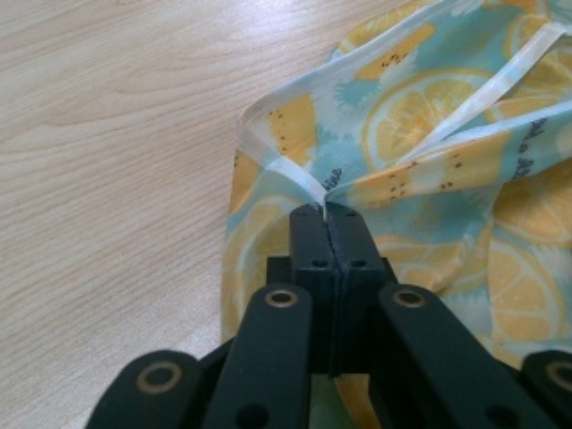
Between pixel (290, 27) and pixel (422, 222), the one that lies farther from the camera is pixel (290, 27).
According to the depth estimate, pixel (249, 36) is 0.179 m from the camera.
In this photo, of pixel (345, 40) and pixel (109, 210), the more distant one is pixel (345, 40).
